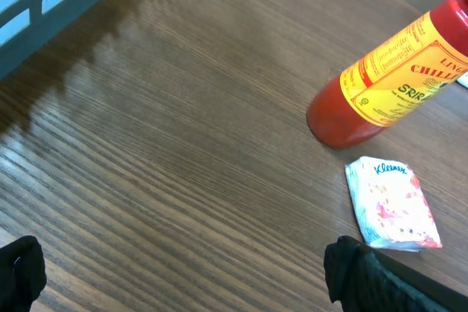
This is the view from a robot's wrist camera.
### Could you tell me whether the packet at pixel column 395, row 219 would fit into a gap 2.9 cm wide?
a: Yes
b: No
b

### Looking at this photo, what's the depth of the bottle at pixel column 424, row 58?
a: 10.4 cm
b: 2.9 cm
c: 5.5 cm
d: 19.7 cm
d

### What depth does the camera see the packet at pixel column 395, row 219 at?
a: 23.5 cm
b: 36.0 cm
a

### What is the distance between the packet at pixel column 395, row 219 and the bottle at pixel column 424, row 58, measured point to point?
a: 17.5 cm
b: 12.1 cm
b

